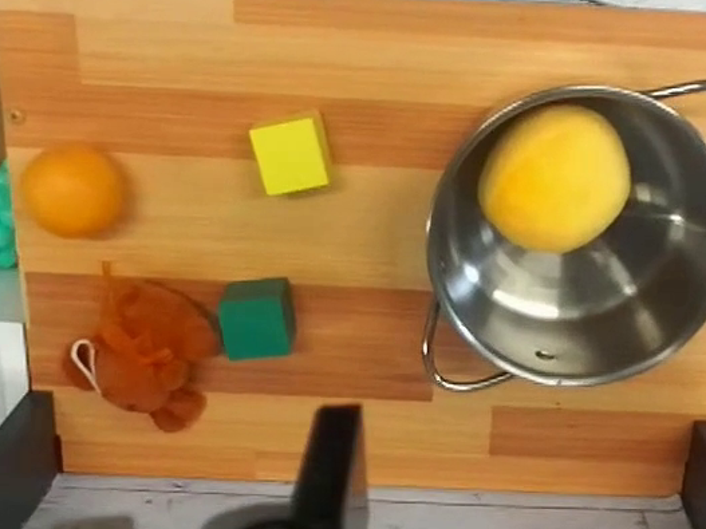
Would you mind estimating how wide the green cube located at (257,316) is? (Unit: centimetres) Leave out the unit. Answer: 3.4
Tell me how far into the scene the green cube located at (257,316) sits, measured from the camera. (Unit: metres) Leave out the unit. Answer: 0.445
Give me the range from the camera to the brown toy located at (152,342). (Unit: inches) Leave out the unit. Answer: 17.8
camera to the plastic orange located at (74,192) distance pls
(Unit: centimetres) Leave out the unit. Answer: 41.9
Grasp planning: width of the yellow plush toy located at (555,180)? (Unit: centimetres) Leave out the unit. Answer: 6.6
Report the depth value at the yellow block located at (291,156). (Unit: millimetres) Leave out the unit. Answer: 423
